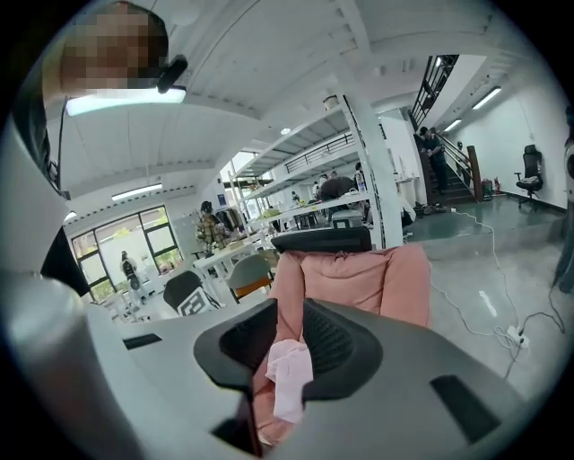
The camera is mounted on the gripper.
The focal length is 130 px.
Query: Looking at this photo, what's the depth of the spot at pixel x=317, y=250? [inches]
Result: 24.2 inches
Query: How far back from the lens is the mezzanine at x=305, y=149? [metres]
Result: 1.885 metres
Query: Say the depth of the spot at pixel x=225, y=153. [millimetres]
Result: 2963 millimetres
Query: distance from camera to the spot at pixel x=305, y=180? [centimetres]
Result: 212.1 centimetres
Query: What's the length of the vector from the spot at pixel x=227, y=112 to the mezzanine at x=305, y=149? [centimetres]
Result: 141.1 centimetres
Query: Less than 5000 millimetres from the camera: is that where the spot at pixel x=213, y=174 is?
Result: Yep
